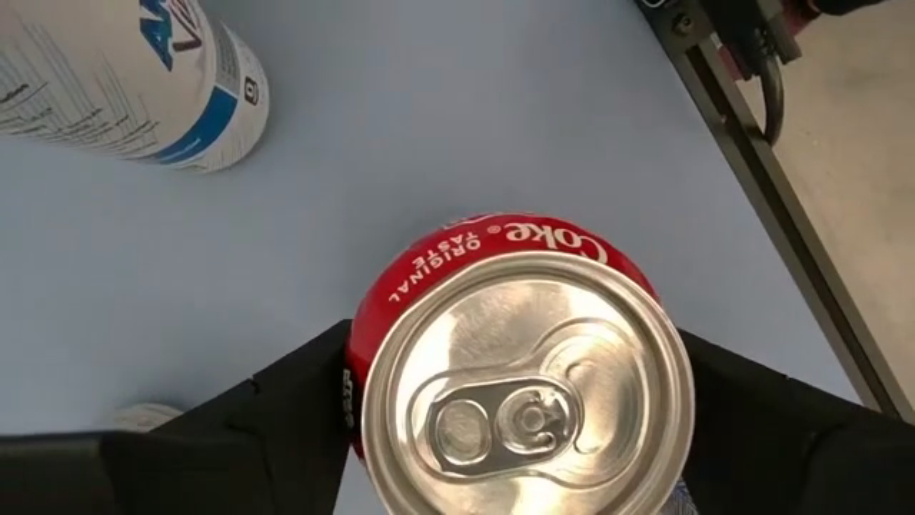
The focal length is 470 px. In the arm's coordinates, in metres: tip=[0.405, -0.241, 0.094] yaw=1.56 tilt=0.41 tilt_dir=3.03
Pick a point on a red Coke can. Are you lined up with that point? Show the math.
Red Coke can: pixel (522, 386)
Going straight down, the gripper lands at: (504, 342)
Error right in the image ≈ -0.002 m
Error up in the image ≈ -0.002 m
Image right, in the arm's axes = (cos(yaw), sin(yaw)) = (cos(1.56), sin(1.56)) = (0.011, 1.000)
Image up, in the arm's axes = (-sin(yaw), cos(yaw)) = (-1.000, 0.011)
Move = error right × image right + error up × image up = -0.002 × (0.011, 1.000) + (-0.002) × (-1.000, 0.011) = (0.002, -0.002) m
New position = tip + move = (0.405, -0.241) + (0.002, -0.002) = (0.407, -0.243) m
Length of the move = √(0.002² + (-0.002)²) = 0.003 m
Lined up (within 0.02 m)? 0.003 < 0.02, so yes
